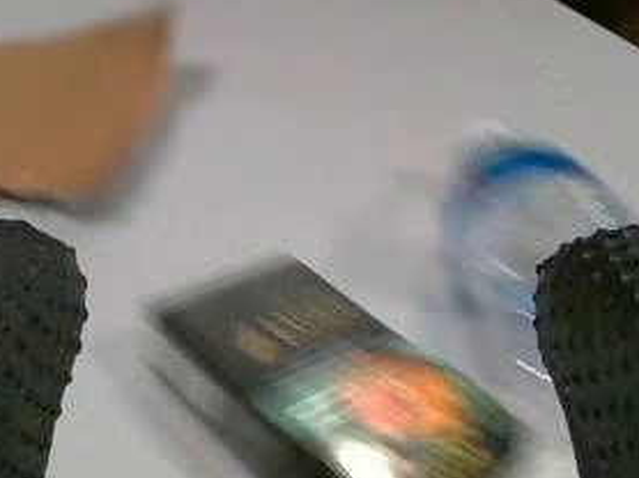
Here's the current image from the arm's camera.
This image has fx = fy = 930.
depth of the spot at pixel (31,136) - 35.5 centimeters
the spot at pixel (256,90)–the spot at pixel (31,136) distance - 12.2 centimeters
the spot at pixel (237,359) / the spot at pixel (522,219) distance - 9.1 centimeters
